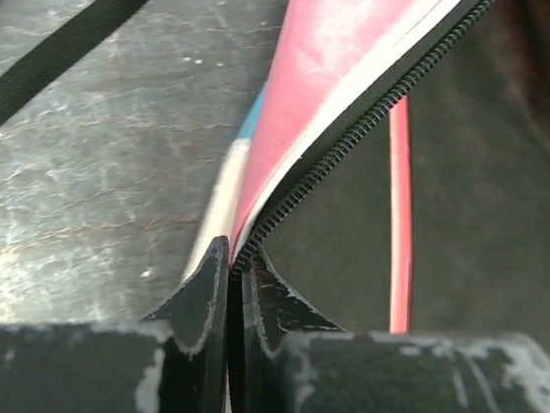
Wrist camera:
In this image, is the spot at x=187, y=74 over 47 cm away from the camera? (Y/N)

N

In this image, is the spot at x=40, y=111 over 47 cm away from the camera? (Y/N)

N

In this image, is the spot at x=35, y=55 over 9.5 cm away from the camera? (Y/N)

Y

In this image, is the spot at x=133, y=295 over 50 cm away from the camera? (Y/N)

N

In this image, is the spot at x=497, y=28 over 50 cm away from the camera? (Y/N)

N

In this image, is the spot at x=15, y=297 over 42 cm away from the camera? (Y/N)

N

